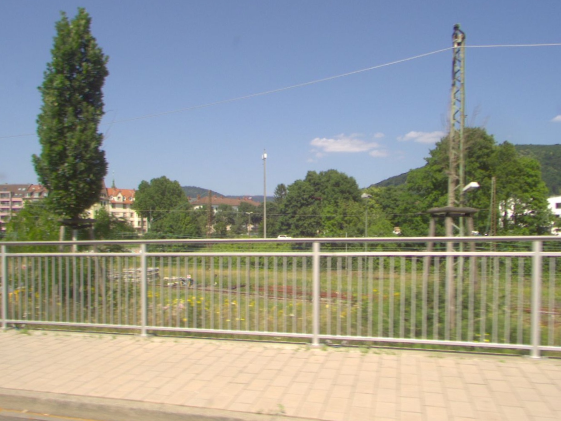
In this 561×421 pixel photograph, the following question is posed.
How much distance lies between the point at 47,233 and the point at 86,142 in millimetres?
1824

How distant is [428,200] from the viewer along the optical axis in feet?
259

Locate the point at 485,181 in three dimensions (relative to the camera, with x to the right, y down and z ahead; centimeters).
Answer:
(3548, -477, 7811)

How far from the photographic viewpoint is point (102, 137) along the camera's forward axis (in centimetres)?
889

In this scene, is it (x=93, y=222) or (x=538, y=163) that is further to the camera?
(x=538, y=163)

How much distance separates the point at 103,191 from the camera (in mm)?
9087

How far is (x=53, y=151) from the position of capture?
8339 millimetres

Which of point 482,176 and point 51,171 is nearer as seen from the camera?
point 51,171

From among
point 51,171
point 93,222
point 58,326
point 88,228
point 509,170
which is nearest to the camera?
point 58,326

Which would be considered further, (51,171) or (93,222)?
(93,222)

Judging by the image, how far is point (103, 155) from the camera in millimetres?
9122

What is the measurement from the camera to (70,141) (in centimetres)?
846

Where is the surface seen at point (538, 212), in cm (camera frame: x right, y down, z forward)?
(4302, 45, 7508)

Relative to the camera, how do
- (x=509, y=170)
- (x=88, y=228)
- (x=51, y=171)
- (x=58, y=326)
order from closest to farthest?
1. (x=58, y=326)
2. (x=51, y=171)
3. (x=88, y=228)
4. (x=509, y=170)

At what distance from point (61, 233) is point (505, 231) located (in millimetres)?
79108

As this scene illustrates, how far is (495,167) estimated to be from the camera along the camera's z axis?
7783cm

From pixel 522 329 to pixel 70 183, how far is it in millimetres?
7882

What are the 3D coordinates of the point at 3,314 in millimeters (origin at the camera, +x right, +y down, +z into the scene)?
(-4502, 1624, 7111)

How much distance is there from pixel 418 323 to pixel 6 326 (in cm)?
637

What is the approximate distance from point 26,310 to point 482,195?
81.6 m

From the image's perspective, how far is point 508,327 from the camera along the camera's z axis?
590 centimetres

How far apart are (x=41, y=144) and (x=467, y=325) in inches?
324

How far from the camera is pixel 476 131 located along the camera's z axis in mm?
7245
